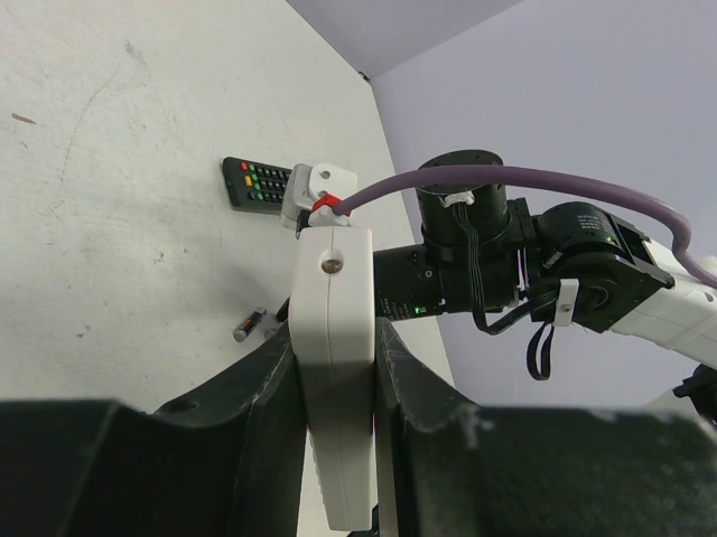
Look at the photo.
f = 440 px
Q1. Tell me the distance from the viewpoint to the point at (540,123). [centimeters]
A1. 82.0

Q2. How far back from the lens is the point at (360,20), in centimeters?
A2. 79.3

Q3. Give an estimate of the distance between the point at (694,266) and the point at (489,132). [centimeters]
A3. 63.9

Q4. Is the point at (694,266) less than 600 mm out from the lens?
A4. yes

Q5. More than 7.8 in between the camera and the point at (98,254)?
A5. yes

